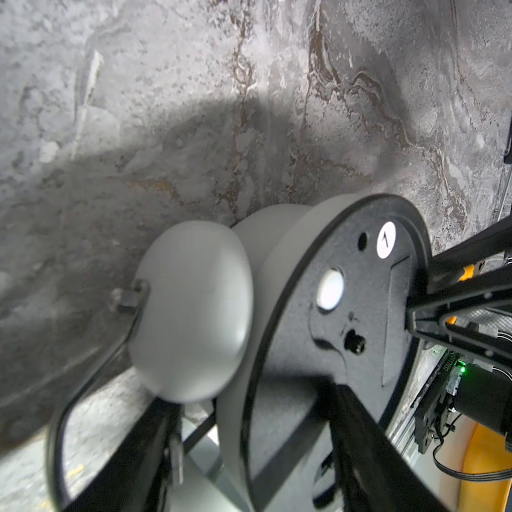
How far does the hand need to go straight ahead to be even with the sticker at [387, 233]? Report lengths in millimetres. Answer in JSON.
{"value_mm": 30}
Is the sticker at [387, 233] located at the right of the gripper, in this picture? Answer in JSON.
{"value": true}
